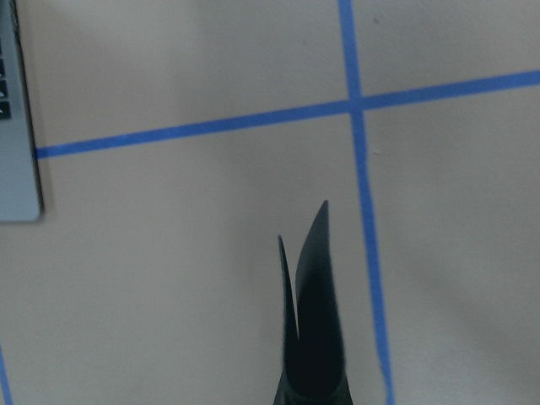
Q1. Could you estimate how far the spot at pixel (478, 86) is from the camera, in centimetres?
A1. approximately 26.6 centimetres

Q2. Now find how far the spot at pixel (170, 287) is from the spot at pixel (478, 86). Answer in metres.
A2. approximately 0.293 metres

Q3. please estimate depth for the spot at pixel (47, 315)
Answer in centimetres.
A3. approximately 39.0 centimetres

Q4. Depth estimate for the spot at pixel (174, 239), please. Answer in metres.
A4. approximately 0.341 metres

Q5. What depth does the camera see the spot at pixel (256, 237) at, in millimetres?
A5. approximately 322 millimetres

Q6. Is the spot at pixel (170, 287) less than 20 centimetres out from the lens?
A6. no

